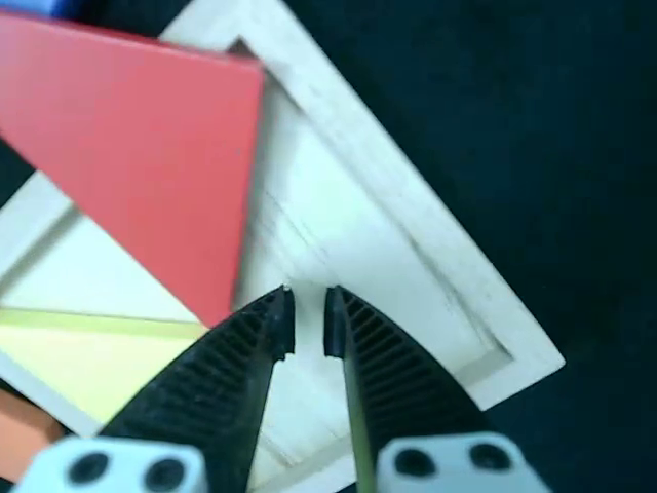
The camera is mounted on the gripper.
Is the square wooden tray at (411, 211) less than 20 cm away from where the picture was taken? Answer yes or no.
Yes.
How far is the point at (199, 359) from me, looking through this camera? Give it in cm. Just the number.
9.9
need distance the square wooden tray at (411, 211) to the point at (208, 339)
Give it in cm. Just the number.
5.5
